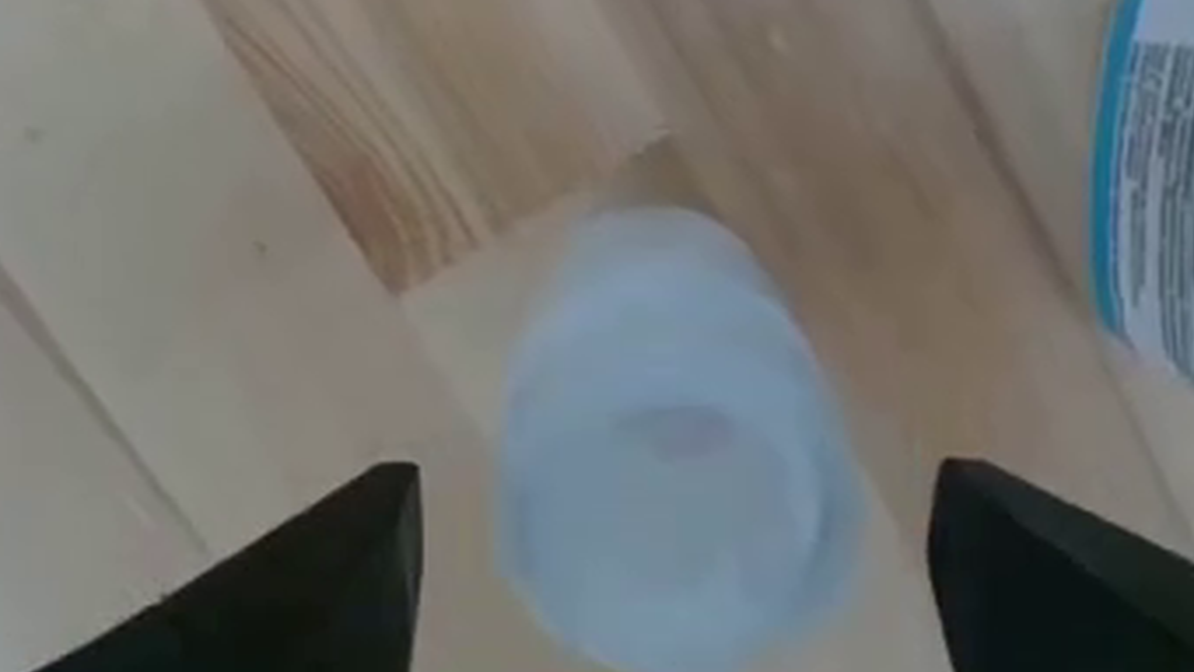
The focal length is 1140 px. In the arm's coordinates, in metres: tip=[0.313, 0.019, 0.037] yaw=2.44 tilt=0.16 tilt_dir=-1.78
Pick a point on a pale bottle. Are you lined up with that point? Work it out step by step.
Pale bottle: at (674, 446)
Going straight down, the gripper lands at: (690, 515)
Offset right in the image ≈ -0.001 m
Offset up in the image ≈ 0.008 m
Image right, in the arm's axes = (cos(yaw), sin(yaw)) = (cos(2.44), sin(2.44)) = (-0.764, 0.645)
Image up, in the arm's axes = (-sin(yaw), cos(yaw)) = (-0.645, -0.764)
Move = offset right × image right + offset up × image up = -0.001 × (-0.764, 0.645) + 0.008 × (-0.645, -0.764) = (-0.004, -0.007) m
Goal = tip + move = (0.313, 0.019) + (-0.004, -0.007) = (0.309, 0.012) m
Distance to move = √((-0.004)² + (-0.007)²) = 0.008 m
Lined up (within 0.02 m)? 0.008 < 0.02, so yes
